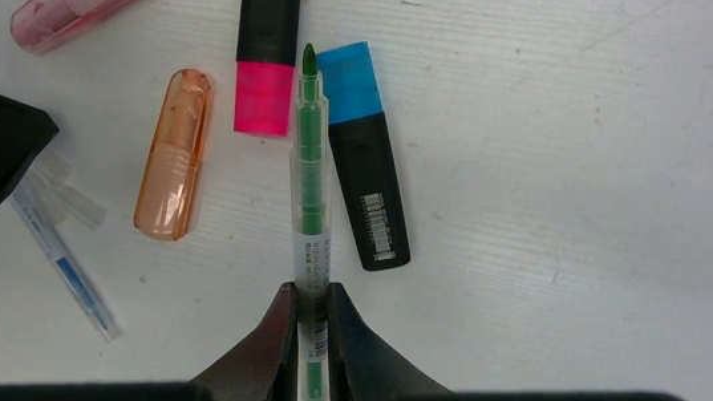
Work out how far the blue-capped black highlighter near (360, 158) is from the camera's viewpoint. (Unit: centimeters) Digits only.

23.9

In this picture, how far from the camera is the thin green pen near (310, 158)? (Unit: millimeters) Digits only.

109

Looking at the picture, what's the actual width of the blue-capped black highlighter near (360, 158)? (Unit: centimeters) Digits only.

2.7

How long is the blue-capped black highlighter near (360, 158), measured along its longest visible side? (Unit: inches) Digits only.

4.1

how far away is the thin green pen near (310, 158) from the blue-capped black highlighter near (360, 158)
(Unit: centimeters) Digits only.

13.2

